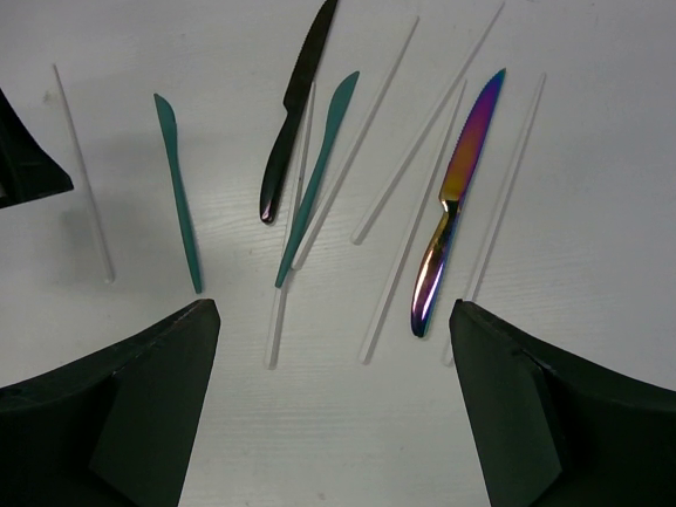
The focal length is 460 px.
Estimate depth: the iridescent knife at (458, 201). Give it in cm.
~33.6 cm

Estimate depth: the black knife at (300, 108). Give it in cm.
~37.4 cm

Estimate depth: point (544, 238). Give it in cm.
~32.4 cm

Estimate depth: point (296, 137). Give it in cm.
~37.2 cm

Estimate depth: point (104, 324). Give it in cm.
~36.7 cm

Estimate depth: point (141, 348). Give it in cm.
~10.0 cm

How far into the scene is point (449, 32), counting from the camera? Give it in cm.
~36.9 cm

